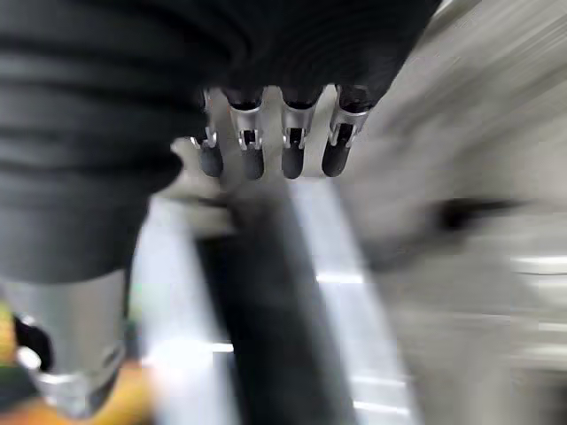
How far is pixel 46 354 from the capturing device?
70mm

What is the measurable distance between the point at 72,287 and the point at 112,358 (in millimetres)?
41

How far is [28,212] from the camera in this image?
5.2 centimetres

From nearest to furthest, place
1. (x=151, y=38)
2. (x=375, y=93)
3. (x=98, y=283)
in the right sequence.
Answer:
(x=151, y=38), (x=98, y=283), (x=375, y=93)

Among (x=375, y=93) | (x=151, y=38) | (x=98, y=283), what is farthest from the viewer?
(x=375, y=93)

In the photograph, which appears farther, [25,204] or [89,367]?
[89,367]

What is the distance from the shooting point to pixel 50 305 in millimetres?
63

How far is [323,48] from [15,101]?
65 millimetres

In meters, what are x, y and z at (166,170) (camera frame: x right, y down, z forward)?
(-0.023, -0.012, 0.062)

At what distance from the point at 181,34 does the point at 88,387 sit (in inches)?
4.00

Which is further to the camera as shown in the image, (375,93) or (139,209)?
(375,93)

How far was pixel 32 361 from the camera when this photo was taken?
0.072 metres

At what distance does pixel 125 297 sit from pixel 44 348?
2.2 centimetres

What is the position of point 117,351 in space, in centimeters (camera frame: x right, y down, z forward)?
(-5.0, 4.1, 9.2)

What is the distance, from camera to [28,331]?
2.64 inches

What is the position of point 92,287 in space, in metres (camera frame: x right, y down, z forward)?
(-0.041, 0.014, 0.065)

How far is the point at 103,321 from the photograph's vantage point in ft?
0.240

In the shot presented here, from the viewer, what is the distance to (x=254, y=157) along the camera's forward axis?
203 millimetres

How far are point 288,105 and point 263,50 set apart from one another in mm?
78

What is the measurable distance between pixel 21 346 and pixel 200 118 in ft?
0.239

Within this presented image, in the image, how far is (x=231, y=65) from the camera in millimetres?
64

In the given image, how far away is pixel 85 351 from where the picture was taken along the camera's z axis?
0.074m

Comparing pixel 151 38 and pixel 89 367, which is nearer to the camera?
pixel 151 38
